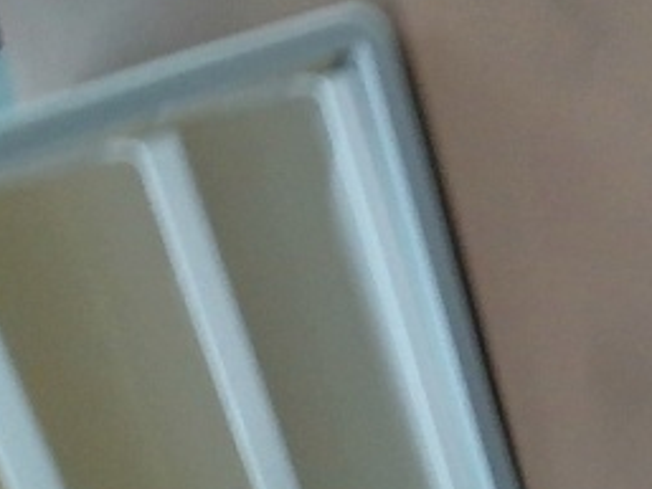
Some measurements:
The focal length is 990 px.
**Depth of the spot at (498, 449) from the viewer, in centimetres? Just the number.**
36

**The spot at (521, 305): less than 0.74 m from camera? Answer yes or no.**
Yes

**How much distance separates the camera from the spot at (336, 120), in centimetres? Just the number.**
32

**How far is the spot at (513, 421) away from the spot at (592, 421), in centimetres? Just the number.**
4

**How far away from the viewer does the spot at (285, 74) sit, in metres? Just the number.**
0.31

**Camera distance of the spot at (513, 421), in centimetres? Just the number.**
35

